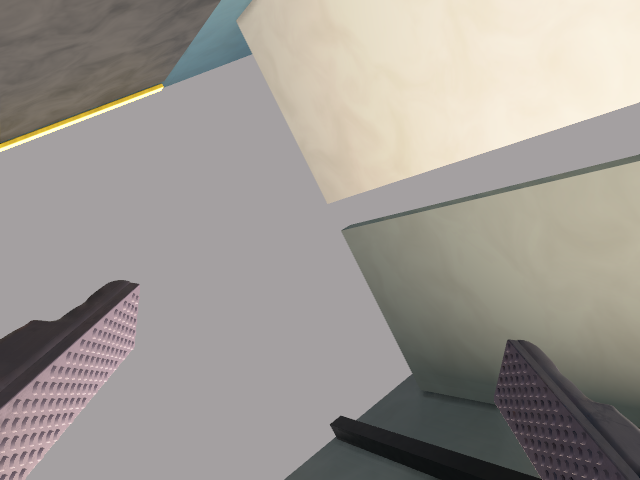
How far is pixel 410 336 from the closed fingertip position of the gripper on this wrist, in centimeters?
431.5

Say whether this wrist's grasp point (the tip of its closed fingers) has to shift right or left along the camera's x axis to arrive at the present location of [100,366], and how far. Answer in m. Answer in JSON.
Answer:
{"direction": "left", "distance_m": 0.064}

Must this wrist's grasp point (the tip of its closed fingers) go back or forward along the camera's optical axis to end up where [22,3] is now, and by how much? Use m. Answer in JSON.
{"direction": "forward", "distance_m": 0.292}

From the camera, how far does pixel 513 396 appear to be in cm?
19.1

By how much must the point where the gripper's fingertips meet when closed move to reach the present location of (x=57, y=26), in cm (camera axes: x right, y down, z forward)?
(-26.1, -24.8, 37.2)

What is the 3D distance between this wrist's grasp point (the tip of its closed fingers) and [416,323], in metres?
4.15

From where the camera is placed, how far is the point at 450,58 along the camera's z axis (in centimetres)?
287.5

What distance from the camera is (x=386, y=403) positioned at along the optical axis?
15.691ft

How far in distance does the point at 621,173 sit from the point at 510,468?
181.1cm

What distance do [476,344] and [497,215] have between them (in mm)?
1069

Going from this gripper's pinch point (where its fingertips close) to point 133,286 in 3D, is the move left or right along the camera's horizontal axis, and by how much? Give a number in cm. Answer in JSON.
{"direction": "left", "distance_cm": 6.3}

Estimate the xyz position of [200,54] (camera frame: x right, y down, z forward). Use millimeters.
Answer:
(-962, -1493, 4672)

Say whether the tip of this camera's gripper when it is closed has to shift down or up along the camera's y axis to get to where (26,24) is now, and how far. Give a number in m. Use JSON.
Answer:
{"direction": "up", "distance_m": 0.237}

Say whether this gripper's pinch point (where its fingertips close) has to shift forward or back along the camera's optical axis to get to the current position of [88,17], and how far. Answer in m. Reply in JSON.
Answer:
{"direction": "forward", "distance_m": 0.387}

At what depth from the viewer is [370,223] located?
4.12 metres

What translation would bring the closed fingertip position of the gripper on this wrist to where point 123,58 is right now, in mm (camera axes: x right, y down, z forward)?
(-262, -279, 570)

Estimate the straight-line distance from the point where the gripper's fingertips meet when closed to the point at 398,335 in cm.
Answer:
443.6

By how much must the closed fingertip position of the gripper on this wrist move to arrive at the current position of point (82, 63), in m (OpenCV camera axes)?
(-0.293, -0.254, 0.511)

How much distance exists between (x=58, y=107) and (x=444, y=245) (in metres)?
2.98

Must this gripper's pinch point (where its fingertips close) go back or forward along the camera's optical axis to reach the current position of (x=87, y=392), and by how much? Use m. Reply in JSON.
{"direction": "back", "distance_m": 0.042}
